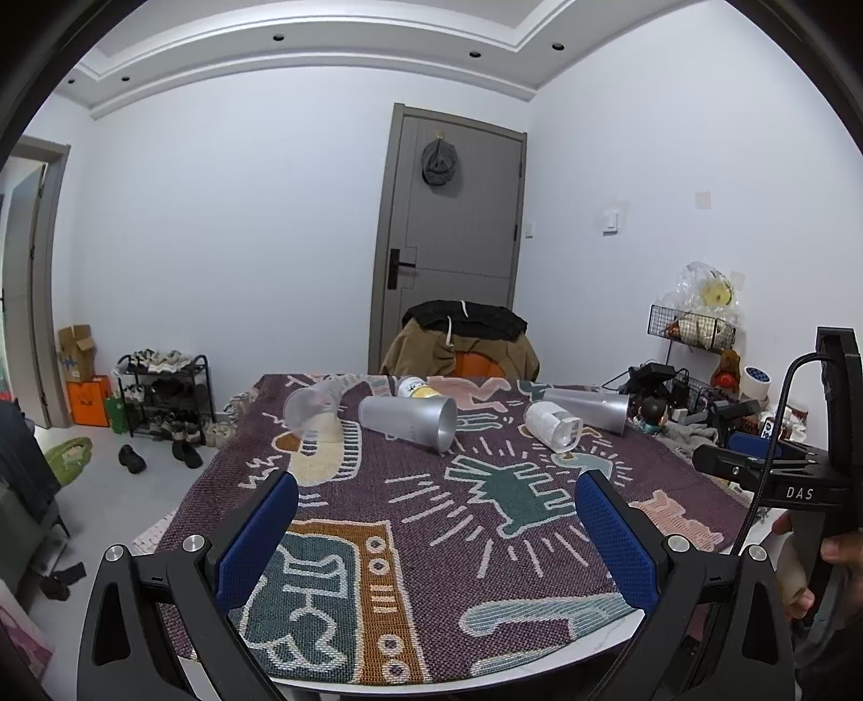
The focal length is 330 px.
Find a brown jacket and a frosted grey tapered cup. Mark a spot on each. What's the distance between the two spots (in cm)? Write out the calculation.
Brown jacket: pixel (418, 351), depth ≈ 127.2 cm
Frosted grey tapered cup: pixel (426, 422), depth ≈ 47.9 cm
Offset in the image plane ≈ 16.4 cm
Depth offset = 127.2 − 47.9 = 79.3 cm
Straight-line distance = √(offset in the image plane² + depth offset²) = √(16.4² + 79.3²) = 81.0 cm
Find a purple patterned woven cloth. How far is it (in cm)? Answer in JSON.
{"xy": [418, 565], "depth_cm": 28.3}
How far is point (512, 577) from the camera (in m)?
0.28
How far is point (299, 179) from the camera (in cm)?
152.2
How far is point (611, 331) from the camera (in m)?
1.22
